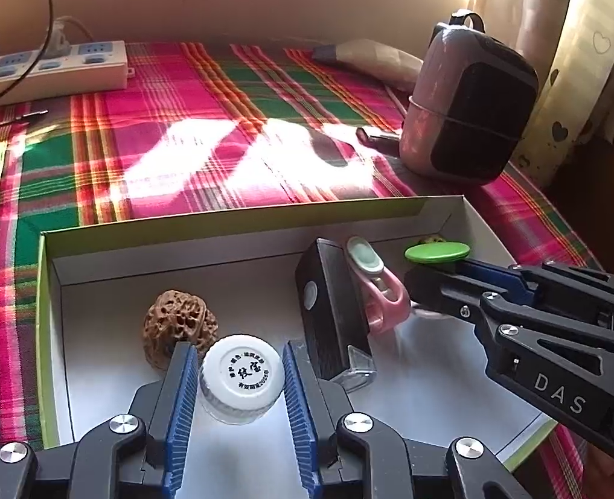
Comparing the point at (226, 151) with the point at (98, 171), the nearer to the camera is the point at (98, 171).
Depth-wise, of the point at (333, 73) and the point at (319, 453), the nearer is the point at (319, 453).
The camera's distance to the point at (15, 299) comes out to 13 centimeters.
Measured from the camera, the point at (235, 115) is 29 centimeters away.
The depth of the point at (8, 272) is 13 centimeters.
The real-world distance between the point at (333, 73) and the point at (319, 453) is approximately 45 centimeters.
